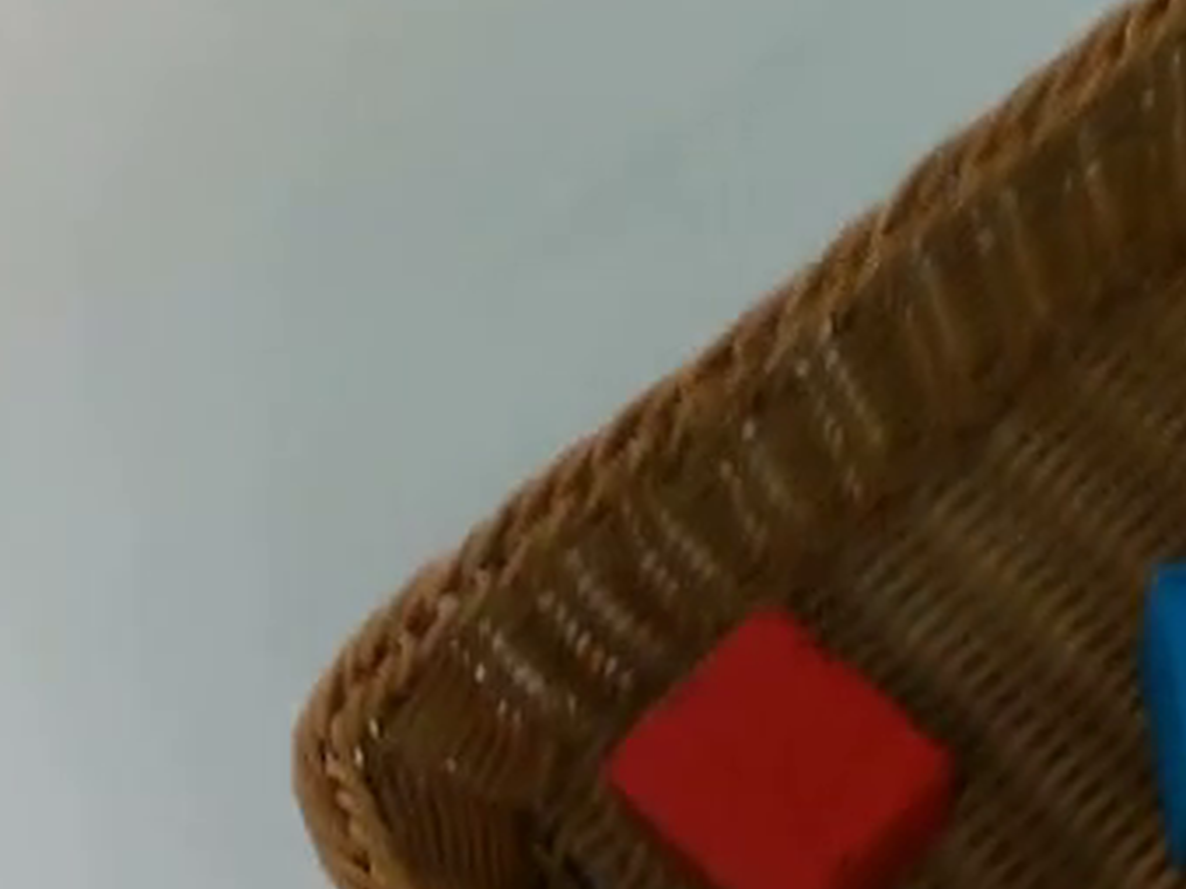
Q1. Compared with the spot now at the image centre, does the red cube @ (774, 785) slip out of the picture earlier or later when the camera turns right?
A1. Later.

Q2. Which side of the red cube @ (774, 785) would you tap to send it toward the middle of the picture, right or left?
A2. Right.

